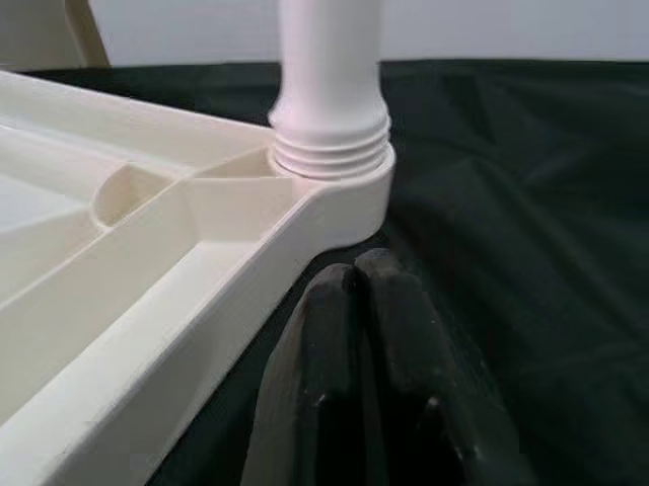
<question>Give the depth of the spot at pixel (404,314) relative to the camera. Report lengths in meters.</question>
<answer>0.066 m</answer>
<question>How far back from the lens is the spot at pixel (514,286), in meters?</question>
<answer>0.155 m</answer>
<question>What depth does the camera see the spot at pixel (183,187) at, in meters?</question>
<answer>0.168 m</answer>
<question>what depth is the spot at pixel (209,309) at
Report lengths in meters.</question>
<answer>0.114 m</answer>
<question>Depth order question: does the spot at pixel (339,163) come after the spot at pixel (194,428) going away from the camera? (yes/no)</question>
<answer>yes</answer>
